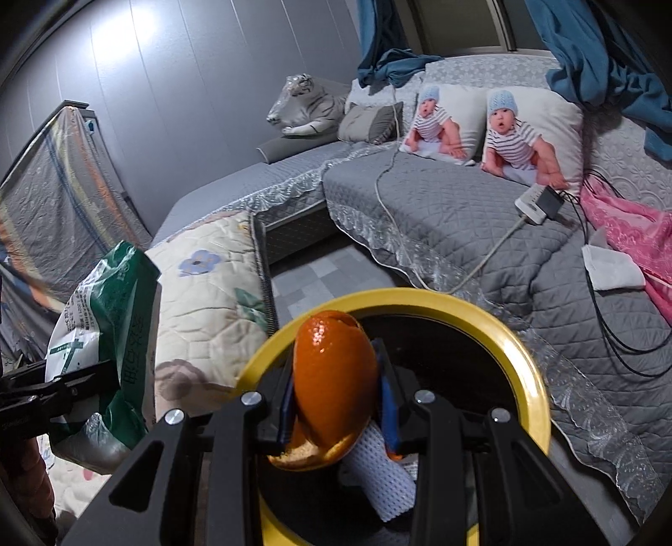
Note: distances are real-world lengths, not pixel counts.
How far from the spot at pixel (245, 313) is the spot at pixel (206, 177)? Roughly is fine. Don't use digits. Seventy-five inches.
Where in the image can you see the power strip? (538, 201)
